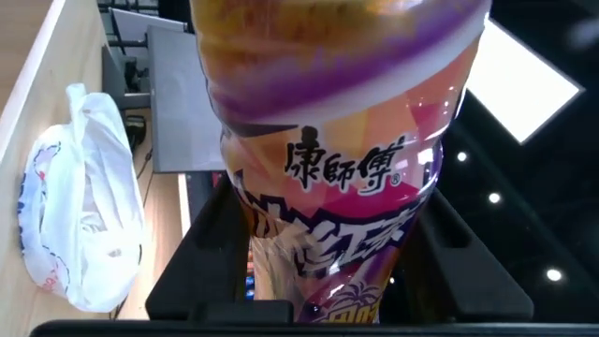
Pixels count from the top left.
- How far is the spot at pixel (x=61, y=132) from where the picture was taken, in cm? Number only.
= 42.9
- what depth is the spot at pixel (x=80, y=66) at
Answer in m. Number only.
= 0.672
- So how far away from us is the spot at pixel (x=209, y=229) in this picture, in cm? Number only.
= 8.5
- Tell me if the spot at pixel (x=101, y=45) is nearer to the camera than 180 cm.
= Yes.
